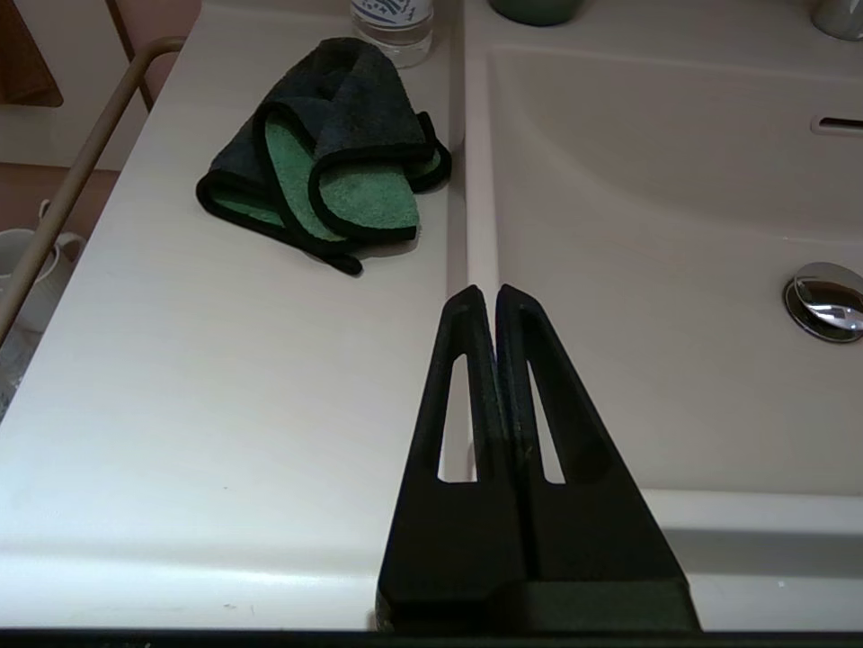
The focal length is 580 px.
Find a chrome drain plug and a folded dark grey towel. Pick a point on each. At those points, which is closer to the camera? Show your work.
Chrome drain plug: pixel (835, 299), depth ≈ 43.8 cm
Folded dark grey towel: pixel (322, 148), depth ≈ 34.5 cm
Compare the depths: 34.5 < 43.8
Closer: folded dark grey towel
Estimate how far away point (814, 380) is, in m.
0.401
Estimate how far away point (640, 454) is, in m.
0.349
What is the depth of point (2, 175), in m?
0.702
